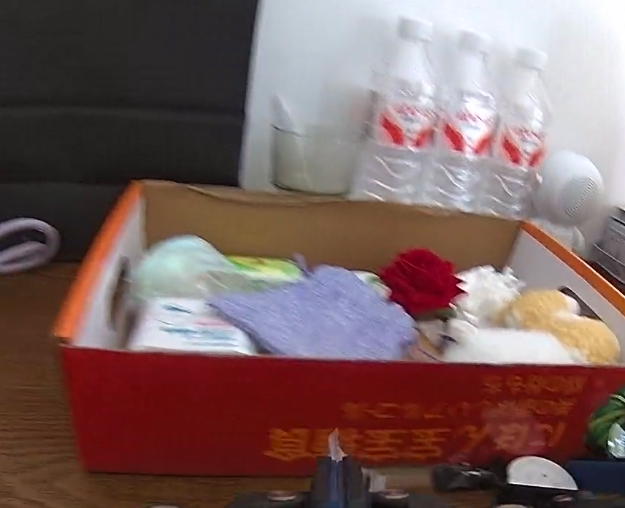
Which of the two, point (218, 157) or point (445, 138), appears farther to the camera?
point (445, 138)

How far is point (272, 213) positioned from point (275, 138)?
0.328 ft

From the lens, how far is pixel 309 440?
229mm

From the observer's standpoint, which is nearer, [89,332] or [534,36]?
[89,332]

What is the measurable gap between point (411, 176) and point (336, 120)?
0.095m

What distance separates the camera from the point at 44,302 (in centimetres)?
35.7

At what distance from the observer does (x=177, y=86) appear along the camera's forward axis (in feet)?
1.283

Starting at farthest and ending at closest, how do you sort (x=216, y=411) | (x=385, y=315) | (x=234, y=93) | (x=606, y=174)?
(x=606, y=174) > (x=234, y=93) > (x=385, y=315) > (x=216, y=411)

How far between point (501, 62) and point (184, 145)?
1.064 feet

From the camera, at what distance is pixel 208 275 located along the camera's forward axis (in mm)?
313

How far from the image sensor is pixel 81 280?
0.241 metres

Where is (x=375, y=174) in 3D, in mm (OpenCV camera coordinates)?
(58, -75, 507)

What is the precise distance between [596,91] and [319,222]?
1.250ft

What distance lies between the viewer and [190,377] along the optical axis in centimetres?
20.5

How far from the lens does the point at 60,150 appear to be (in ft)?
1.302

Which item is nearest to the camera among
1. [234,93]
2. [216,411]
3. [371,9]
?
[216,411]

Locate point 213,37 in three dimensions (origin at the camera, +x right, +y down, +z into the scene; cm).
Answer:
(-7.3, -16.2, 37.9)

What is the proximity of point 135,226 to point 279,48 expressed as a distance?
23.5 cm

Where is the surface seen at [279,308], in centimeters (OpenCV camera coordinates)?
(-1.9, 3.1, 31.0)

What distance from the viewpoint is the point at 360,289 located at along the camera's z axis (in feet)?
1.251

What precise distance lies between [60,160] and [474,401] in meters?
0.351

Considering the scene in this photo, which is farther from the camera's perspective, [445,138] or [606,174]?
[606,174]

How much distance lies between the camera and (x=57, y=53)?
0.369 metres
